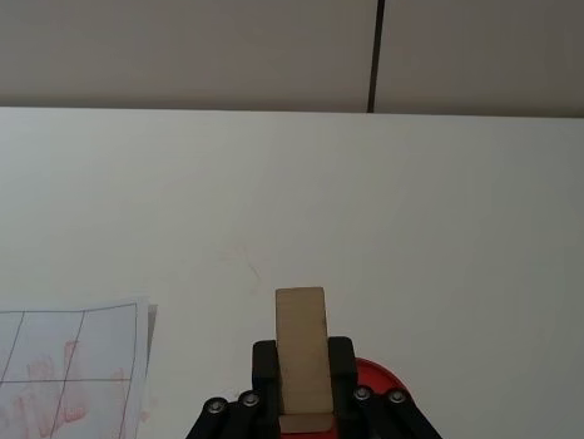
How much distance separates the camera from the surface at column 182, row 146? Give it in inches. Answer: 13.7 inches
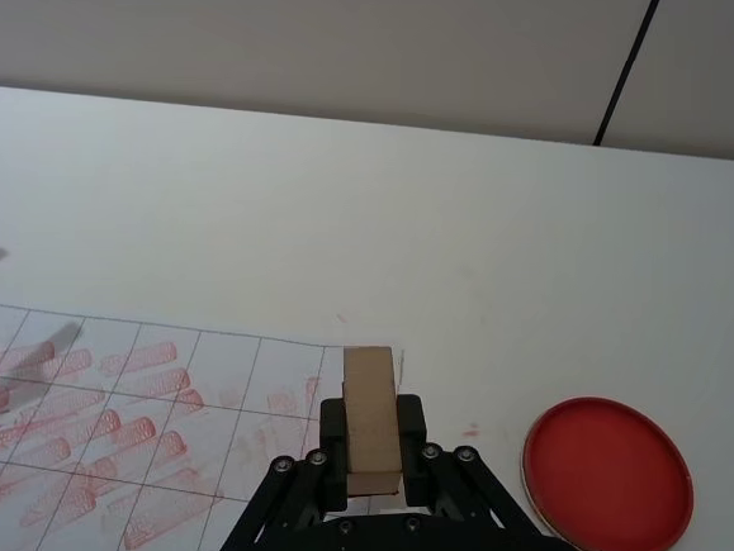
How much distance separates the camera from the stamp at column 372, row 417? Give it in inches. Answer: 6.4 inches
